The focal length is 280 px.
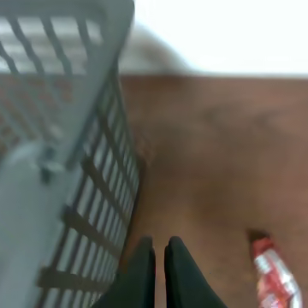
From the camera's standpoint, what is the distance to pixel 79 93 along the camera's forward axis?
6.18 inches

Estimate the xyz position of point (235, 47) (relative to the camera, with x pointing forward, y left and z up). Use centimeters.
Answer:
(44.0, -13.0, 17.0)

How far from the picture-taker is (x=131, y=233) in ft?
1.26

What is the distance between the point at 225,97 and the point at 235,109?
1.23 inches

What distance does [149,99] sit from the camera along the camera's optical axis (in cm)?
49.2

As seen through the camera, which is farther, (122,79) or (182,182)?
(122,79)

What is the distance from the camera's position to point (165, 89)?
0.50 meters

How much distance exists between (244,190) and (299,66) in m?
0.23

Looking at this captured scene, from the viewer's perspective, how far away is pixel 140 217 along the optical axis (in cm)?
39.3

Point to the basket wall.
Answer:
[87,196]

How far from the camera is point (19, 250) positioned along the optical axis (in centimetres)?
37.5

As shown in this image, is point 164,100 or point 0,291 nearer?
point 0,291

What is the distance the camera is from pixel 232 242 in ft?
1.18

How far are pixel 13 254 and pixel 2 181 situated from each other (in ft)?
0.39

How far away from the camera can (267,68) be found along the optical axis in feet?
1.54

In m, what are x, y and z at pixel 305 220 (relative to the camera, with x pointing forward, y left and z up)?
(0.358, -0.198, -0.087)

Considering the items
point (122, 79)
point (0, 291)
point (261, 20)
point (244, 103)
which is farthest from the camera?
point (122, 79)

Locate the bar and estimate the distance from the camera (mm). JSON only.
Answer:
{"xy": [273, 273], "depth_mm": 308}

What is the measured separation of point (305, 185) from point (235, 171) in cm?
9.5
